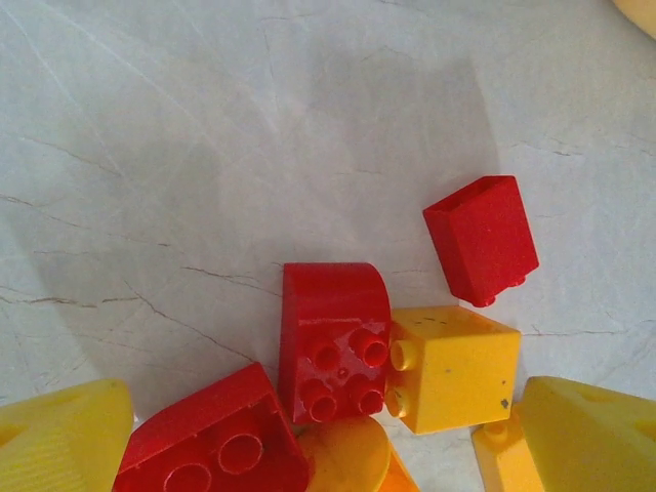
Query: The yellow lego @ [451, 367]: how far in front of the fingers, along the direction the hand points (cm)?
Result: Something like 2.8 centimeters.
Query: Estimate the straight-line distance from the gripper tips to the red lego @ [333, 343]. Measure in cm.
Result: That's about 2.7 centimeters.
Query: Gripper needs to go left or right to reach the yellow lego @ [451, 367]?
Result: My answer: right.
